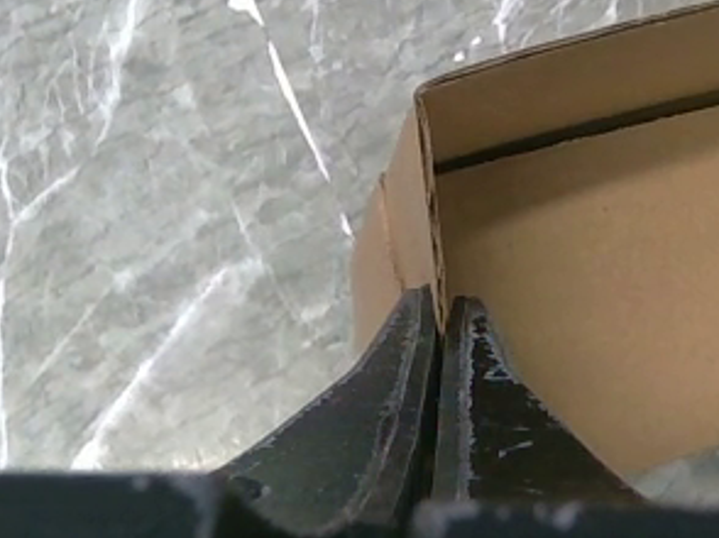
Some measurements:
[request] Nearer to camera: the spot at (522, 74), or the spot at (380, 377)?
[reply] spot at (380, 377)
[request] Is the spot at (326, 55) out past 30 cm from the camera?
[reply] yes
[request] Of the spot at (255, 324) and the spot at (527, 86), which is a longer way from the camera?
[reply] spot at (255, 324)
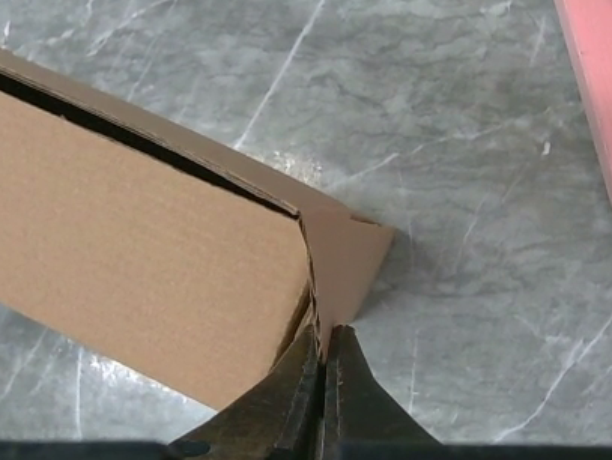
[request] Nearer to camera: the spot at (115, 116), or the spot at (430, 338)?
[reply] spot at (115, 116)
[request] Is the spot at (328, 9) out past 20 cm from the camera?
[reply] yes
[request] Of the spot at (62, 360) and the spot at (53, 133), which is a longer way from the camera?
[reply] spot at (62, 360)
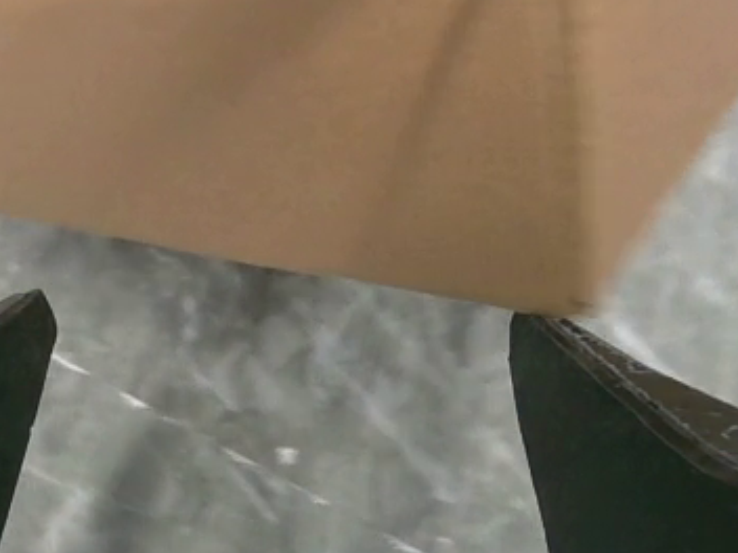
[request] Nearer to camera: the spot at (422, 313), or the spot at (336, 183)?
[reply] spot at (336, 183)
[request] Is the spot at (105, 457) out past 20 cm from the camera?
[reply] yes
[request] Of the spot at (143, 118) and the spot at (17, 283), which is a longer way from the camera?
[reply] spot at (17, 283)
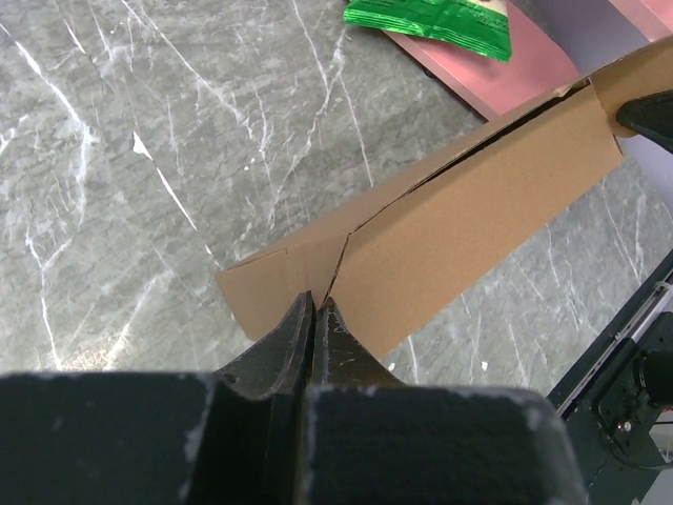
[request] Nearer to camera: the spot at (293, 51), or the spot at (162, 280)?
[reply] spot at (162, 280)
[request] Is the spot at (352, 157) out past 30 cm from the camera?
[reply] yes
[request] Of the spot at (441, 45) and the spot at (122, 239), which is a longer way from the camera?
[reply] spot at (441, 45)
